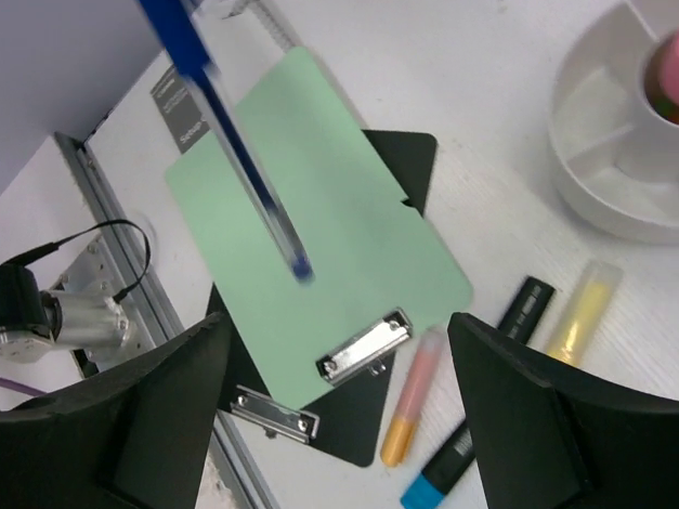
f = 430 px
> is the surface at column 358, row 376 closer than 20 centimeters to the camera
No.
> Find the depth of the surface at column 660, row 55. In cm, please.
I'd estimate 21.3 centimeters.
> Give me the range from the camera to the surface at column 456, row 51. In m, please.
I'd estimate 0.388 meters.
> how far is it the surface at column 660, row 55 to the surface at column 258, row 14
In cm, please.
My estimate is 38.2 centimeters.
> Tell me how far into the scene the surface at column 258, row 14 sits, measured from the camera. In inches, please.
Roughly 18.0 inches from the viewpoint.
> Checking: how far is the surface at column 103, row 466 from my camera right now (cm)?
About 7.1 centimeters from the camera.
